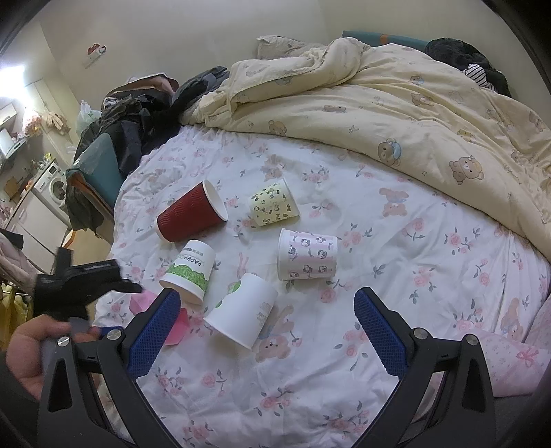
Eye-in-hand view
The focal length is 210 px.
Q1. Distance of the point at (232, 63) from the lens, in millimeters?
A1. 1210 mm

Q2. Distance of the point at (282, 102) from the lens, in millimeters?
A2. 478 mm

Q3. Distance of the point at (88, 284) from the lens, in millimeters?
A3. 180 mm

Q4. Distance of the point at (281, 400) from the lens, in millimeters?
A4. 179 mm

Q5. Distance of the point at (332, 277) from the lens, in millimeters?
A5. 267 mm

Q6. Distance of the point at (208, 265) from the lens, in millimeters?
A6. 299 mm

